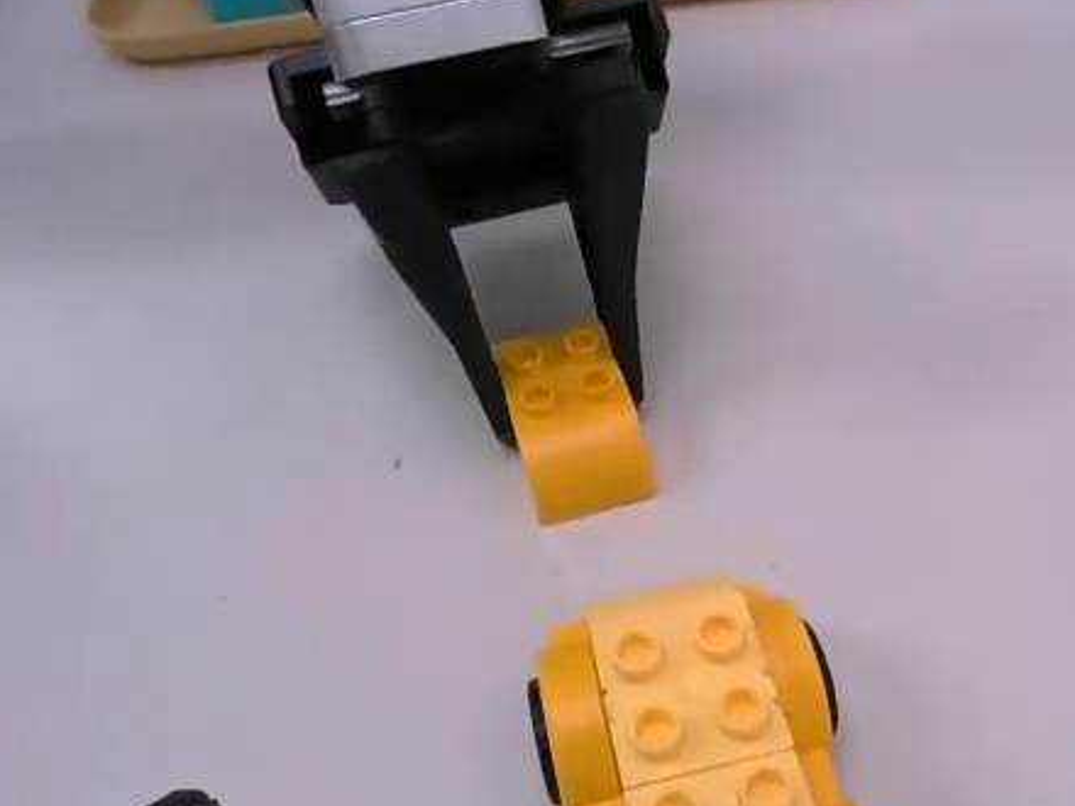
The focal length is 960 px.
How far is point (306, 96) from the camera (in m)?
0.238
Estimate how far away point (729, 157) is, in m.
0.355
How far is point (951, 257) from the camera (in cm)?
31.5
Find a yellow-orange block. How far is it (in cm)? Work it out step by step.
Position in the image: (570, 404)
Endpoints: (517, 436), (632, 405)
Apparent span = sqrt((632 - 517)^2 + (436 - 405)^2) = 119 px
Actual span ≈ 3.1 cm
Depth = focal length * actual span / apparent span = 960 * 3.1 / 119 = 25.0 cm
